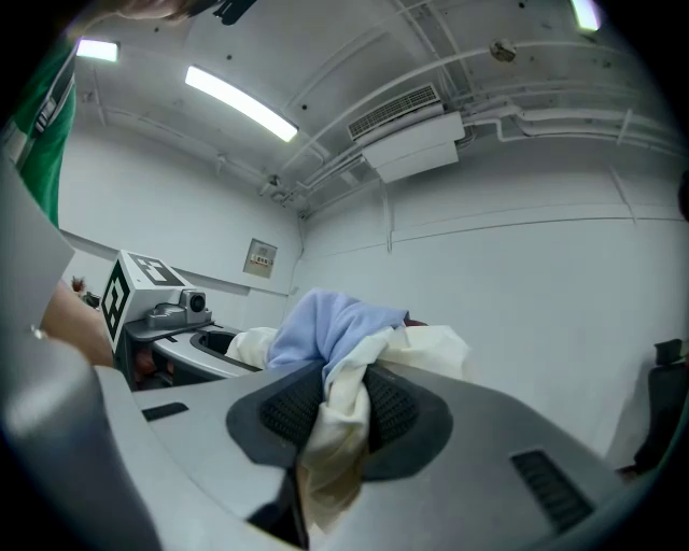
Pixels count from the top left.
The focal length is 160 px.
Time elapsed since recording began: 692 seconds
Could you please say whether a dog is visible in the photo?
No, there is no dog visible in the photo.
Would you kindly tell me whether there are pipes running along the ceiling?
Yes, there are pipes running along the ceiling.
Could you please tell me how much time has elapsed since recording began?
692 seconds have elapsed since recording began.
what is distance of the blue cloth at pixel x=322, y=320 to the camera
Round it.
0.1 m
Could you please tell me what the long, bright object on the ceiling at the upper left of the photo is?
It is a fluorescent-style ceiling light.
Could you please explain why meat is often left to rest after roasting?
Resting lets the juices settle back through the meat, so less is lost when it is carved.
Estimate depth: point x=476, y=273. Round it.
1.1 m
